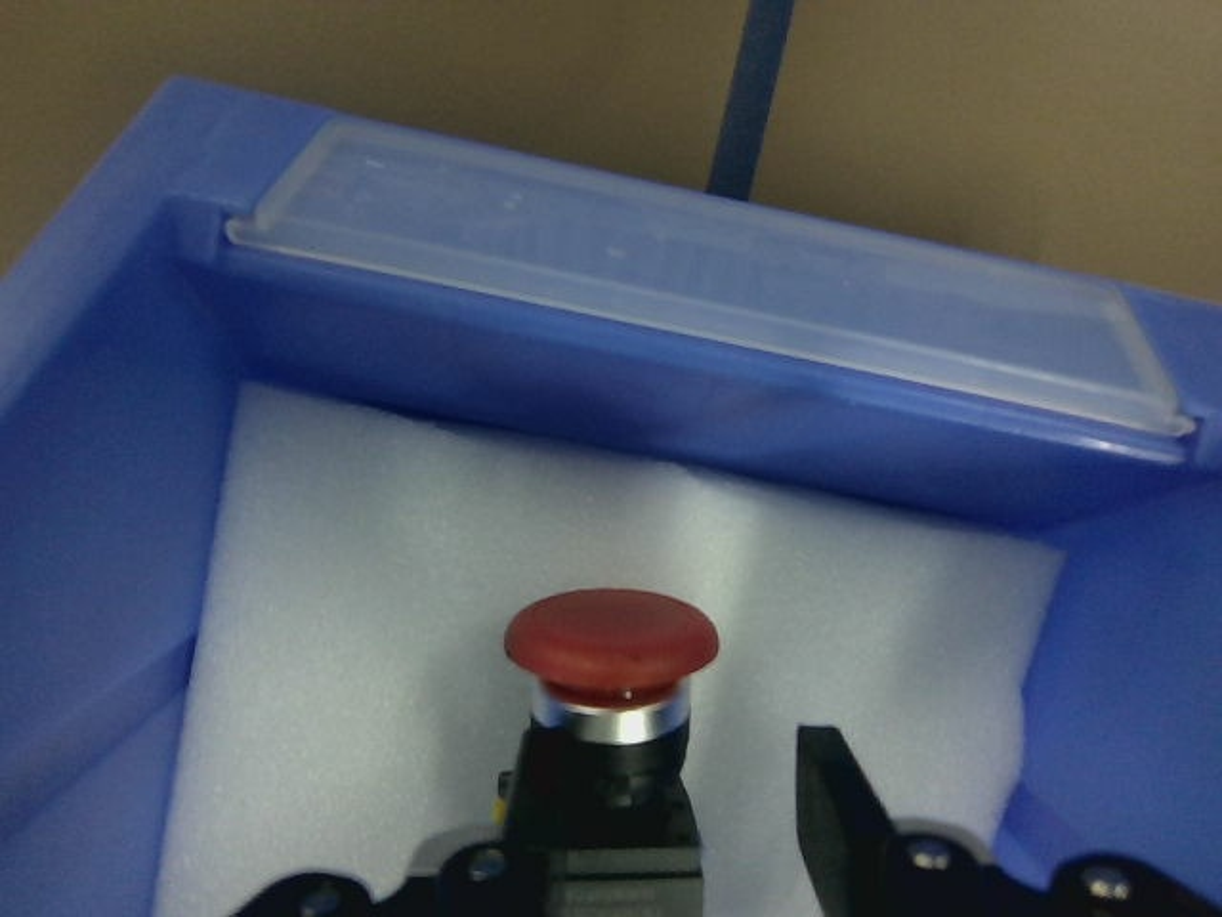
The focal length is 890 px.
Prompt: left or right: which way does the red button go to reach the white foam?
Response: left

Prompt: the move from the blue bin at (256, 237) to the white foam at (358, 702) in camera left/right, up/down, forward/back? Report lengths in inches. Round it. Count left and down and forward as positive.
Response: (0, 3, 2)

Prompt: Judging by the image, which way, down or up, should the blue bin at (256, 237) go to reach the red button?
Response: down

